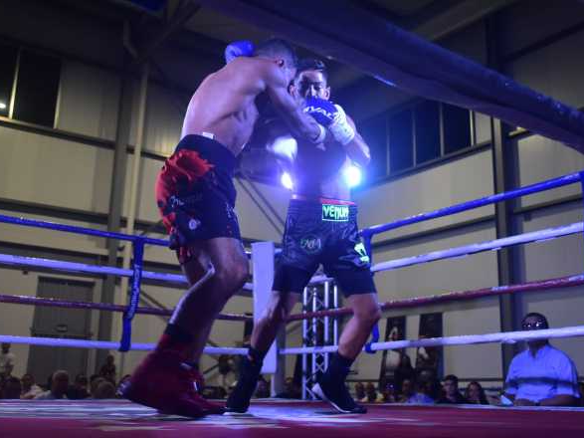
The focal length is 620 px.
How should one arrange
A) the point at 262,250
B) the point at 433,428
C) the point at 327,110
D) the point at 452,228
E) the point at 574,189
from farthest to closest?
the point at 452,228 → the point at 574,189 → the point at 262,250 → the point at 327,110 → the point at 433,428

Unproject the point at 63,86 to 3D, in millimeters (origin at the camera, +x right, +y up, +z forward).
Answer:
(-3546, 2060, 9700)

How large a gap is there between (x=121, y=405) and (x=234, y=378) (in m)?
7.85

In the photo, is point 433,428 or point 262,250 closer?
point 433,428

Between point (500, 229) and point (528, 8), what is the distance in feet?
10.5

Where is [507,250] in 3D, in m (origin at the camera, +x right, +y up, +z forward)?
(2.95, -0.43, 8.34)

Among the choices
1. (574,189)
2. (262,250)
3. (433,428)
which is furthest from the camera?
(574,189)

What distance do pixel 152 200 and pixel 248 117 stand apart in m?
8.68

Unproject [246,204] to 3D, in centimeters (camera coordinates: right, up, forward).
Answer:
(-82, 26, 1105)

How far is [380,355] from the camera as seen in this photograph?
388 inches

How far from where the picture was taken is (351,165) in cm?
254

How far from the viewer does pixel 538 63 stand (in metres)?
8.49

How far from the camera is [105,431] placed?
103 centimetres

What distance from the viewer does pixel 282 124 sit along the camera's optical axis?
86.2 inches

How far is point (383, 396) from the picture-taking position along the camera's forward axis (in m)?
8.52

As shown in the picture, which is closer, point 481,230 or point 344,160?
point 344,160

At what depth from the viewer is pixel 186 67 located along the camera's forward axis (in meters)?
10.9

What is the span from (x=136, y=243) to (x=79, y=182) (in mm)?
6767

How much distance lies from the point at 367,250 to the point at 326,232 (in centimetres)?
120

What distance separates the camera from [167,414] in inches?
63.1

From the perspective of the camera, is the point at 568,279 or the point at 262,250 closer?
the point at 568,279

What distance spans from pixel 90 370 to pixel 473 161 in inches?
254

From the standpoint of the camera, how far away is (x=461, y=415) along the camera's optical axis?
1.89 m
